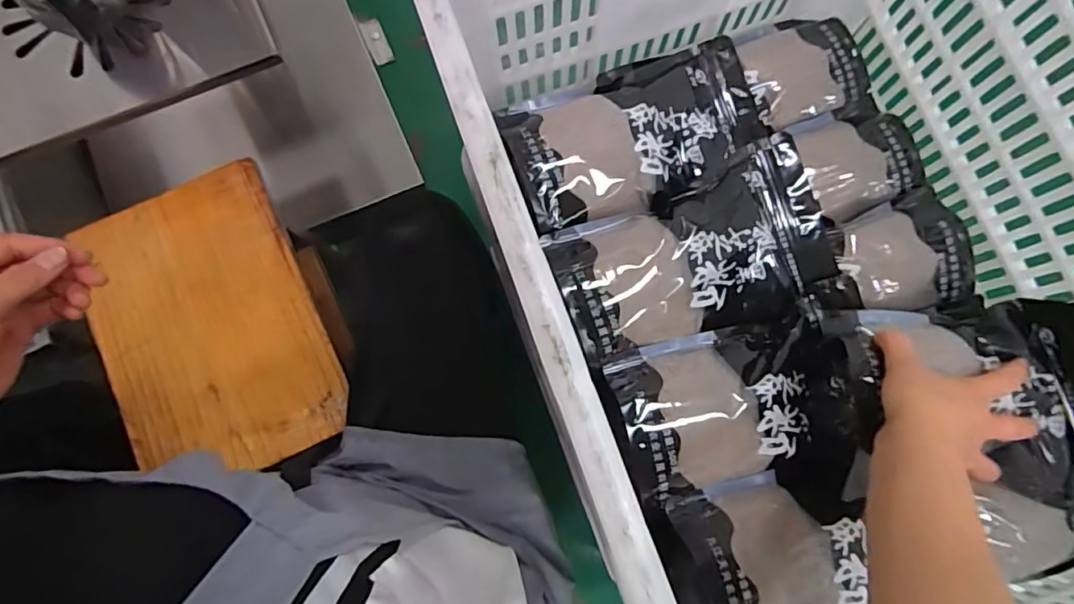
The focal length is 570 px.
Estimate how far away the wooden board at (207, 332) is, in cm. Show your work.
Endpoints: (171, 189), (269, 466)
Real span ≈ 29.8 cm
Span in pixels = √((269 − 171)² + (466 − 189)²) = 294 px
Depth = focal length × real span ÷ span in pixels = 570 × 29.8 ÷ 294 = 57.8 cm
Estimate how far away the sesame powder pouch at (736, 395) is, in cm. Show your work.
Endpoints: (601, 369), (871, 369)
Real span ≈ 22.0 cm
Span in pixels = 871 − 601 = 270 px
Depth = focal length × real span ÷ span in pixels = 570 × 22.0 ÷ 270 = 46.4 cm
